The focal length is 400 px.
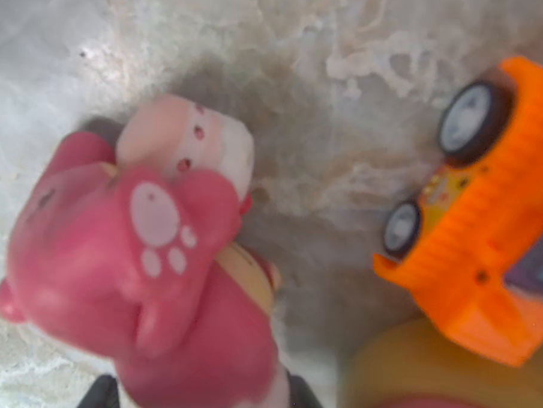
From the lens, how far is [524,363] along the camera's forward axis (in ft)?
0.290

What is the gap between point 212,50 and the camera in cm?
7.3

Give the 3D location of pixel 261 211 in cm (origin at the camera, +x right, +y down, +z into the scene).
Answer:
(-0.3, 0.1, 9.0)

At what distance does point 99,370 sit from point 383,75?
0.105m

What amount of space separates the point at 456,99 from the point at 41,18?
0.258ft

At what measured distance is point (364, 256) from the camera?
0.096 meters

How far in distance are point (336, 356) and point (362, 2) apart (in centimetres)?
7.9

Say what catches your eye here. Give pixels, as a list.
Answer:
- pink figurine (140,256)

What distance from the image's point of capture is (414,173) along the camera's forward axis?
0.086 m

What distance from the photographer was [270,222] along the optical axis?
92mm

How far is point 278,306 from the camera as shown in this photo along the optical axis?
103 millimetres

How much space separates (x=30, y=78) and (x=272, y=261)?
2.56 inches

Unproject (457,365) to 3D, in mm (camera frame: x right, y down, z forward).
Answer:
(34, 28, 87)

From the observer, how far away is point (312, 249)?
95mm

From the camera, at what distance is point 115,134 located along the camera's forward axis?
3.19 inches
